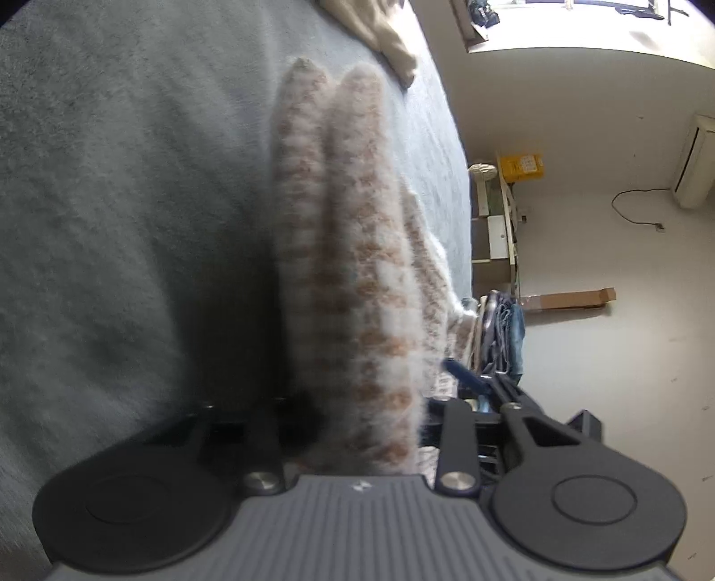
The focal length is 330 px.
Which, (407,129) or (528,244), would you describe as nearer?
(407,129)

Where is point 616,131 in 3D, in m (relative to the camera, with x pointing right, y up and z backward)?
(1.813, 1.231, -1.599)

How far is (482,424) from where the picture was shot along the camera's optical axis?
9.5cm

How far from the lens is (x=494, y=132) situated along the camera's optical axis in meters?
1.899

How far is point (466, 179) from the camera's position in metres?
1.307

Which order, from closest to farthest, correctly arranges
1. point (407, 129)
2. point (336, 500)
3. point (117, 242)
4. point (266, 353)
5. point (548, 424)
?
point (336, 500) < point (548, 424) < point (117, 242) < point (266, 353) < point (407, 129)

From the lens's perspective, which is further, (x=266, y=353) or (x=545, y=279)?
(x=545, y=279)

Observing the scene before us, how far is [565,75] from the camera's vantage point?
1.373 metres

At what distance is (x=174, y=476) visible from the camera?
0.198 ft

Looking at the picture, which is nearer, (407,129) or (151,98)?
(151,98)

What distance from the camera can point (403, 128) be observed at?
448mm

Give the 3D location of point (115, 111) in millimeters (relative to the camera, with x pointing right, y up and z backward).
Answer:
(-103, 81, -92)

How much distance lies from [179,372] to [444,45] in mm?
2039

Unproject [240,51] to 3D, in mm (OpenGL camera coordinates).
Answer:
(-75, 158, -152)

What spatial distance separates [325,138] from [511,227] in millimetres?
2085

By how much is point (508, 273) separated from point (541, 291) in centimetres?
44.7

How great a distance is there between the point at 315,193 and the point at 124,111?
0.314 ft

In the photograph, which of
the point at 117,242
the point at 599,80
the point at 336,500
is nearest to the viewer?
the point at 336,500

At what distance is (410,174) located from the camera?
1.520 ft

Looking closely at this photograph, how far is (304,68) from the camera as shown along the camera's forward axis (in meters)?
0.124

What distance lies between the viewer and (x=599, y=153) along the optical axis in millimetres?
1829

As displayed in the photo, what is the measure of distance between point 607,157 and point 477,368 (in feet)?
7.551

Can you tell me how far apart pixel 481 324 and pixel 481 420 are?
782 millimetres
